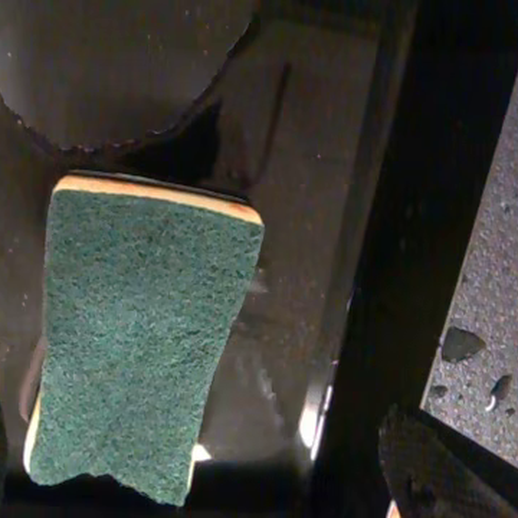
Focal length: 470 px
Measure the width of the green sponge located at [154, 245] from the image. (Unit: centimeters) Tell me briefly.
Looks like 4.9 centimeters.
